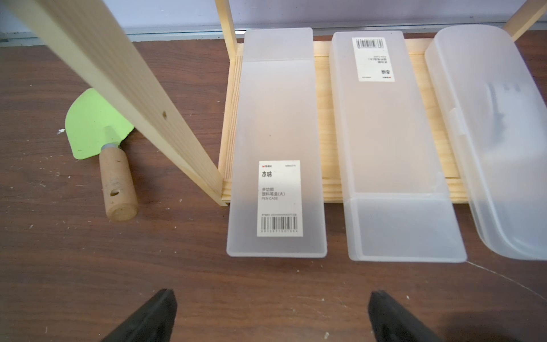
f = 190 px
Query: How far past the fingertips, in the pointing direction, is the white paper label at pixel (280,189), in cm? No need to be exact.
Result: About 6 cm.
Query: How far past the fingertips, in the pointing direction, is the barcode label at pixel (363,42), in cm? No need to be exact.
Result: About 17 cm.
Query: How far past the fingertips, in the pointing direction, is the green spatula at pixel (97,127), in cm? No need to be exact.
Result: About 17 cm.
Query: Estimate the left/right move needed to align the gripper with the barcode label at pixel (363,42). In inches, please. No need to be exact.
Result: 4 in to the right, roughly.
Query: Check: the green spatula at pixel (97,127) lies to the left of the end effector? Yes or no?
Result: yes
